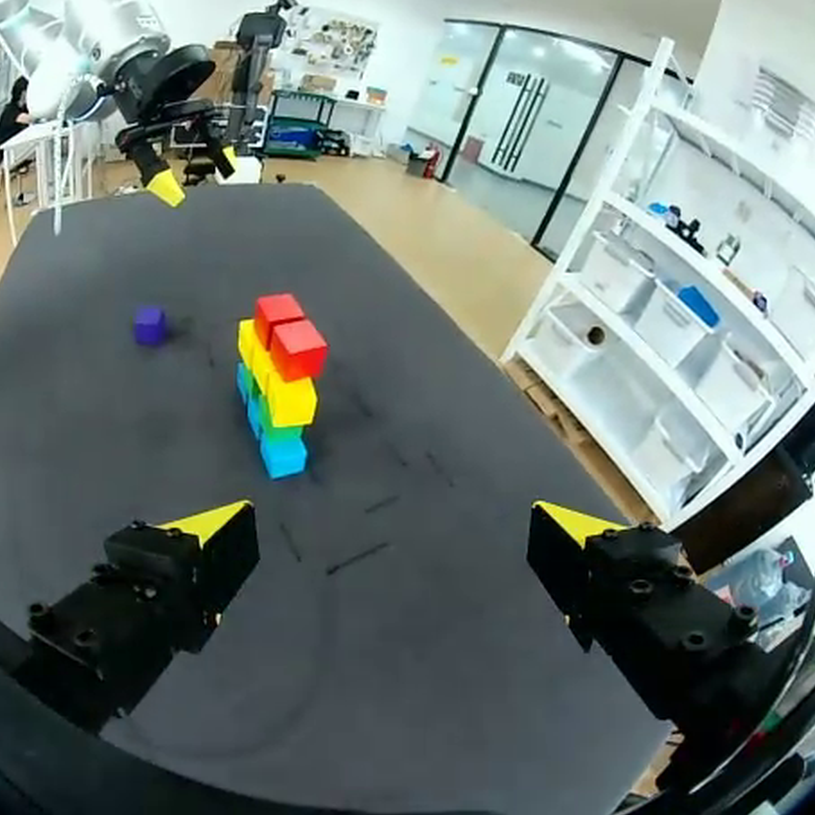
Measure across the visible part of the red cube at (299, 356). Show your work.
Physical size ~ 4.1 cm
Endpoints: (294, 321), (303, 378)
Size in the image = sqrt((303 - 294)**2 + (378 - 321)**2) = 58 px
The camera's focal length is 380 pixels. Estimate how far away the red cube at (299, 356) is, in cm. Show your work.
Distance = focal length * physical size / size in the image = 380 * 4.1 / 58 = 26.9 cm
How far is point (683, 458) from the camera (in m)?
1.173
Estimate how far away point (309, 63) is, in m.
2.957
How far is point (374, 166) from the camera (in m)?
3.785
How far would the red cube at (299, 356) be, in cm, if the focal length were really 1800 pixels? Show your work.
Distance = focal length * physical size / size in the image = 1800 * 4.1 / 58 = 127.2 cm
